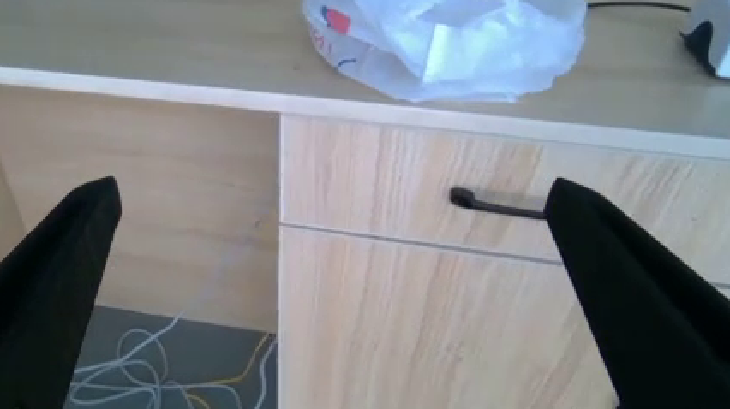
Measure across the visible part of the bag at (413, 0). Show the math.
Actual size ≈ 25.2 cm
Edge pixels: (304, 0), (585, 0)
Size in pixels = 585 - 304 = 281 px
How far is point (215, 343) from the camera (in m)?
1.374
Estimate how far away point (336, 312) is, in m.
0.646
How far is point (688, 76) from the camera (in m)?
0.526
